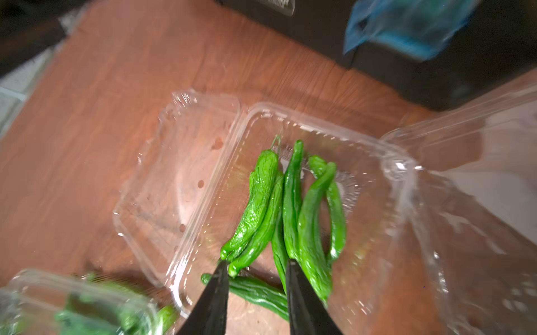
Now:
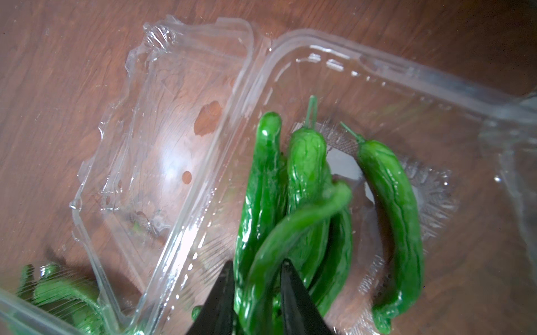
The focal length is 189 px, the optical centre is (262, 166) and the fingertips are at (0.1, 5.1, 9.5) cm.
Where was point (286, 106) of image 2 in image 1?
[259, 139]
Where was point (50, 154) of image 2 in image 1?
[95, 187]
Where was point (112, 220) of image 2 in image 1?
[141, 223]
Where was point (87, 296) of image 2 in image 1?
[127, 287]
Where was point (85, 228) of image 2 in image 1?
[125, 226]
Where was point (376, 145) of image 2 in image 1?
[315, 157]
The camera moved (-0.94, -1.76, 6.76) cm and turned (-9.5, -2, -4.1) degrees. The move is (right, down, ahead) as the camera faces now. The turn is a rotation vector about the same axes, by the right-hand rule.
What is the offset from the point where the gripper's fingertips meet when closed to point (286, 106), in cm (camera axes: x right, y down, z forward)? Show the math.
In image 1: (259, 139)
Lens distortion: small
Without the rotation = (259, 139) rotated by (9.5, 2, 4.1) degrees = (269, 106)
Shift in x = 269 - 286 = -17 px
Pixels from centre = 269 - 262 = 7 px
Depth = (focal length × move right - pixels from centre × move ahead) / shift = (189 × (-0.94) - 7 × 6.76) / (-17) = (-177.66 - 47.32) / (-17) = -224.98 / (-17) = 13.2 cm
Right of the camera ≈ 1.7 cm
Down from the camera ≈ -3.9 cm
Offset = (right, down, depth) - fingertips = (1.7, -3.9, 13.2) - (0.1, 5.1, 9.5) = (1.6, -9.0, 3.7) cm
If I closed now, would that point be between the fingertips? no
